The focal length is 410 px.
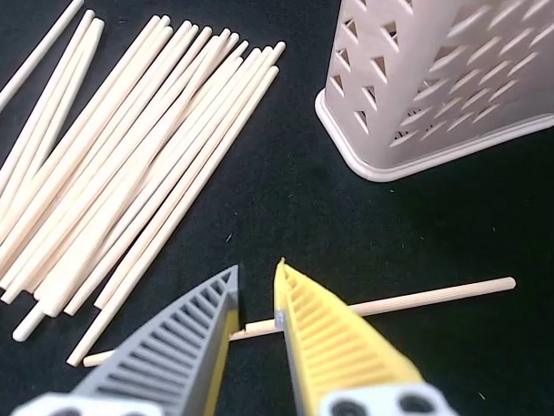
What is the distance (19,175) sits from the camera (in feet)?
0.675

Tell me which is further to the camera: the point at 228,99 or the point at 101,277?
the point at 228,99

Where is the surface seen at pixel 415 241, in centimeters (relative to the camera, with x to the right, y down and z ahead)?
(6.8, 1.7, 20.6)

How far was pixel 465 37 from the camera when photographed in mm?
150

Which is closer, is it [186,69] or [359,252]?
[359,252]

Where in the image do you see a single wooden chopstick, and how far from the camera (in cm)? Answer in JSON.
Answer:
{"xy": [419, 297], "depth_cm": 18.9}

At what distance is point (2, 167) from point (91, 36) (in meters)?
0.101

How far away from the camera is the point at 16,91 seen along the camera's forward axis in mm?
236

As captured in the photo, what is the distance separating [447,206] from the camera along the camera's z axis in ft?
0.713

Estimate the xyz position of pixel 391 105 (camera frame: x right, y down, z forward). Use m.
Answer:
(0.049, -0.044, 0.177)

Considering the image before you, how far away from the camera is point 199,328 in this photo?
99mm

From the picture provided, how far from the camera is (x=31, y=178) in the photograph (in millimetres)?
204

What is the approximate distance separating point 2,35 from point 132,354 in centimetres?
26.3

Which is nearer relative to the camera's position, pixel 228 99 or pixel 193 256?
pixel 193 256

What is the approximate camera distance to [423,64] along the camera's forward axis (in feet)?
0.512

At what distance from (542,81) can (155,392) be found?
0.219m

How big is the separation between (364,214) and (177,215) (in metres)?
0.094

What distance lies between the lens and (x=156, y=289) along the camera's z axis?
0.187 m
